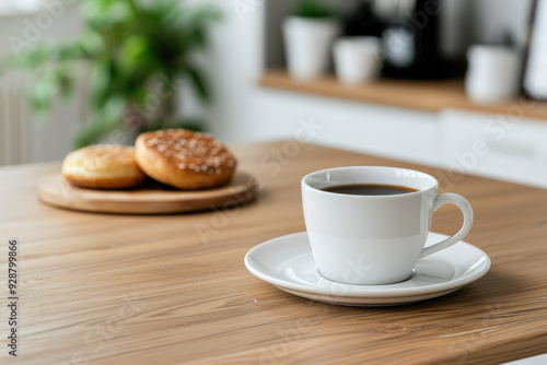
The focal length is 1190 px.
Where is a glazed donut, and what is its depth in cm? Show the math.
Pixel: (184, 159)
Edges: (135, 149), (234, 168)
Size in the image = sqrt((234 - 135)**2 + (168 - 149)**2) = 101 px
Real size ~ 8.4 cm
Depth = focal length * real size / size in the image = 1190 * 8.4 / 101 = 99.0 cm
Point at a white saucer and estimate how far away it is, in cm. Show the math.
Pixel: (311, 284)
Edges: (245, 265), (481, 275)
Size in the image = sqrt((481 - 245)**2 + (275 - 265)**2) = 236 px
Real size ~ 15.2 cm
Depth = focal length * real size / size in the image = 1190 * 15.2 / 236 = 76.6 cm
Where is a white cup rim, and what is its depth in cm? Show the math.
Pixel: (372, 167)
Edges: (302, 179), (438, 183)
Size in the image = sqrt((438 - 302)**2 + (183 - 179)**2) = 136 px
Real size ~ 8.7 cm
Depth = focal length * real size / size in the image = 1190 * 8.7 / 136 = 76.1 cm
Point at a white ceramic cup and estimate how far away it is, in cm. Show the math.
Pixel: (374, 223)
Edges: (306, 227), (470, 219)
Size in the image = sqrt((470 - 306)**2 + (227 - 219)**2) = 164 px
Real size ~ 10.2 cm
Depth = focal length * real size / size in the image = 1190 * 10.2 / 164 = 74.0 cm
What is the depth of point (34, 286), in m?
0.763
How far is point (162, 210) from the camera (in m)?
0.951
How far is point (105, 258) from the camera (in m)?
0.828
